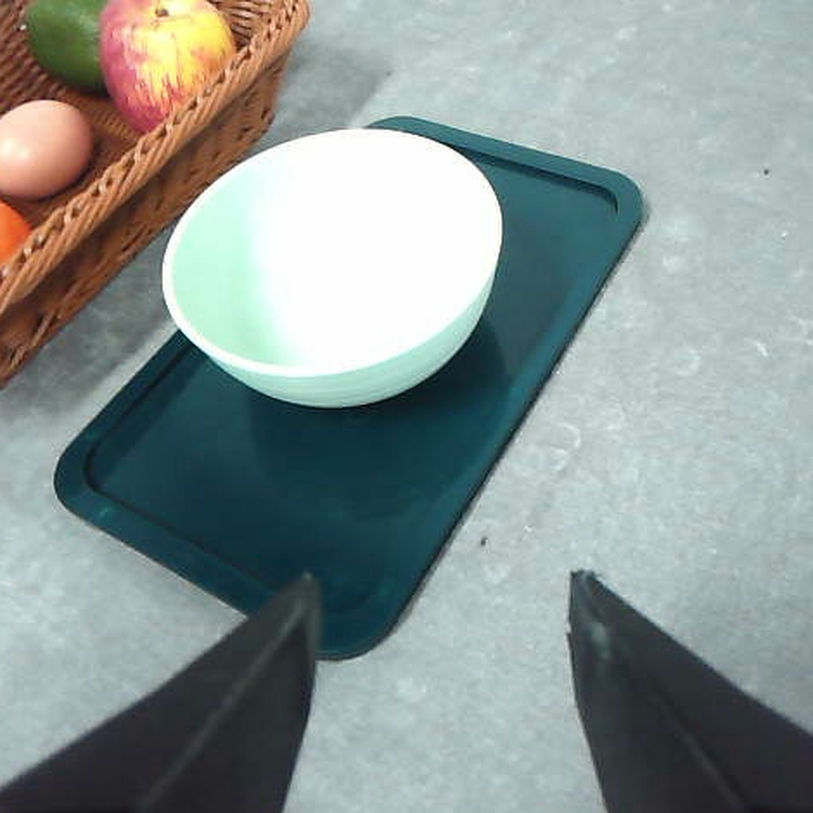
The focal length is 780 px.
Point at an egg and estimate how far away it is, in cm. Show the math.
Pixel: (37, 147)
Edge pixels: (38, 101), (38, 198)
Span in the image = 198 - 101 = 97 px
Real span ≈ 4.8 cm
Depth = focal length × real span / span in the image = 780 × 4.8 / 97 = 38.6 cm
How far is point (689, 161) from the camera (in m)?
0.395
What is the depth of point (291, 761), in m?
0.106
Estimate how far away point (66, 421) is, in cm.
34.9
